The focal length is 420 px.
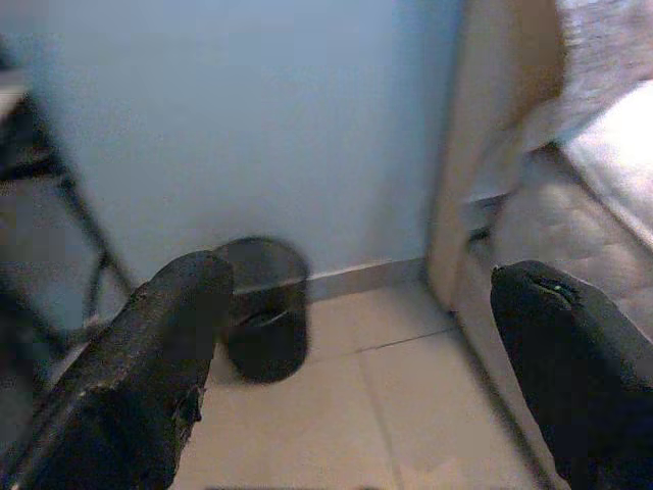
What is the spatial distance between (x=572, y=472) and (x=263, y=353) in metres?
0.86

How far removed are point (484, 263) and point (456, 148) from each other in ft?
0.79

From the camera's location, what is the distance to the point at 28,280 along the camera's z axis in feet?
2.85

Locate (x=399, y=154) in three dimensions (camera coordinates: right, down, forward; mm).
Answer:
(144, -192, 911)

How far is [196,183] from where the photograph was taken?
0.85 m

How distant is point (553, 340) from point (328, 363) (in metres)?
0.94

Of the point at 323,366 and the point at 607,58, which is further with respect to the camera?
the point at 323,366

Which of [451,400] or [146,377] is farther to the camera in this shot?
[451,400]

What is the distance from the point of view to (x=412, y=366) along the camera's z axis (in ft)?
3.14

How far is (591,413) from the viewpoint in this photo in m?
0.07

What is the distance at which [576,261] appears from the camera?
59.5 centimetres

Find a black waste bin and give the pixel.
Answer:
[263,306]

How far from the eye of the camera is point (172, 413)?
6.9cm

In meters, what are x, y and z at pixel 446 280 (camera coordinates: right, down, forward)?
(0.276, 0.091, 1.022)

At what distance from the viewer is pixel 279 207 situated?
0.92m

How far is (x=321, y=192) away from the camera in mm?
924

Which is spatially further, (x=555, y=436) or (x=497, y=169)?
(x=497, y=169)

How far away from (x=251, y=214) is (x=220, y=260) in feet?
2.76
